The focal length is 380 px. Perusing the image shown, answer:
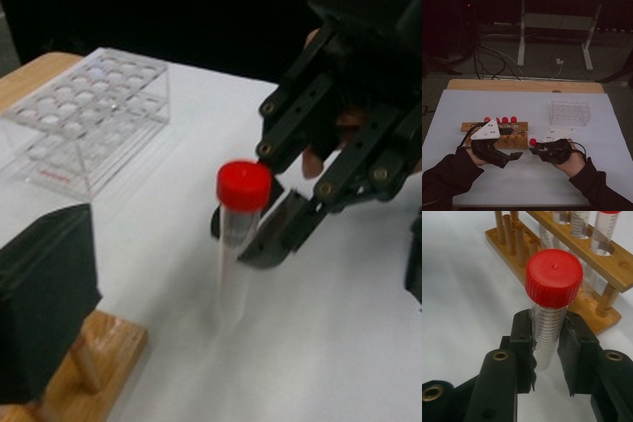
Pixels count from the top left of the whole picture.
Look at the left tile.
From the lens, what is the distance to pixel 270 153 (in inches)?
7.09

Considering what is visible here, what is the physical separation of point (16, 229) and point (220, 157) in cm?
20.8

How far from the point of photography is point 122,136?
1.378 feet

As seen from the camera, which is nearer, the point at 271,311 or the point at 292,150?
the point at 292,150

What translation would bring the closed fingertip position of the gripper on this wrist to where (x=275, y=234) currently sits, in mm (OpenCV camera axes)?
(16, 3, 49)

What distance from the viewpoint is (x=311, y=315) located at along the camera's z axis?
0.28 meters

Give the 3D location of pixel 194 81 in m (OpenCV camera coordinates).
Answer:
(-0.023, -0.180, 0.533)

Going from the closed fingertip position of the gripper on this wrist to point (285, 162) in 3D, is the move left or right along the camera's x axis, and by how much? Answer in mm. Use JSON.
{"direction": "right", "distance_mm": 26}

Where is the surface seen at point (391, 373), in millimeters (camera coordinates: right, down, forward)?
(118, 107, 247)

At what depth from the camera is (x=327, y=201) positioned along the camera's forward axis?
0.16m

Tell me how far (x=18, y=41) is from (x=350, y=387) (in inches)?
60.16

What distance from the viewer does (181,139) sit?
431 millimetres

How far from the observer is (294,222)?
162mm

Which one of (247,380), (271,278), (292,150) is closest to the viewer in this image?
(292,150)

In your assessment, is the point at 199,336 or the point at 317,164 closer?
the point at 317,164

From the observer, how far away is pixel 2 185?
36.7 centimetres

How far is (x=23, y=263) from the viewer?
7.2 cm

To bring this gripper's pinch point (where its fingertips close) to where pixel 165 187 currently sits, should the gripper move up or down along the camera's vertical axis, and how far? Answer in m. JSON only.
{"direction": "up", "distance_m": 0.031}

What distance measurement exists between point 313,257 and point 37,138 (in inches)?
10.97

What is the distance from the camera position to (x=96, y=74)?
38.4cm

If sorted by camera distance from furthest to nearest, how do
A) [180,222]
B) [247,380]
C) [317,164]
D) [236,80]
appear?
1. [236,80]
2. [180,222]
3. [247,380]
4. [317,164]

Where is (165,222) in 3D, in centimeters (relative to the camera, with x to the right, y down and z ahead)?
(-3.9, 1.0, 33.9)

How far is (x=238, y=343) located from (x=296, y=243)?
120 mm

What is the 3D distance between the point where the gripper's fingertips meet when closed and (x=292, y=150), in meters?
0.09

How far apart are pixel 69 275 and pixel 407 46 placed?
5.59 inches

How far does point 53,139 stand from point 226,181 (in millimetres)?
275

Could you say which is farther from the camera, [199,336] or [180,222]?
[180,222]
